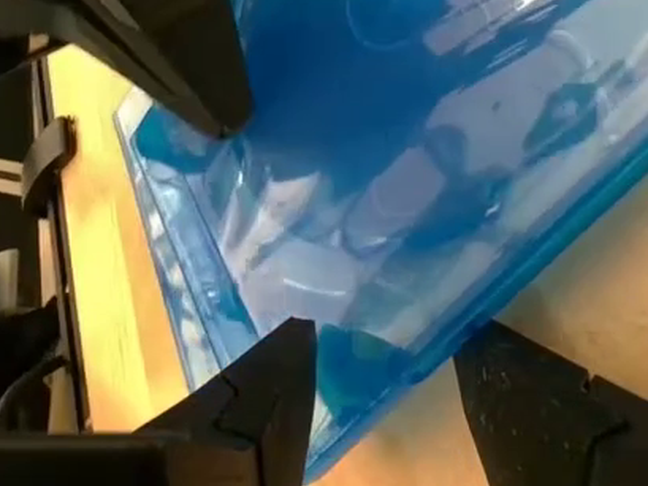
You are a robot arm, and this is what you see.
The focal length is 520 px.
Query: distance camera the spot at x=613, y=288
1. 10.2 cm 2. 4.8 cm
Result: 1
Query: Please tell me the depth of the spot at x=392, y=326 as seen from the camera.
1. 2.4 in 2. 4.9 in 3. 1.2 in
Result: 2
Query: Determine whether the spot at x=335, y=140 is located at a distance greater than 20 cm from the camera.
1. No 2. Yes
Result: 1
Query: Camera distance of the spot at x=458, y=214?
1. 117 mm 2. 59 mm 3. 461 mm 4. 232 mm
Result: 1
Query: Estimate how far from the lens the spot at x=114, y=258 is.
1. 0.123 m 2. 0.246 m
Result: 2
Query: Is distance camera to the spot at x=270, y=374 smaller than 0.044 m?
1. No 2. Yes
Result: 1
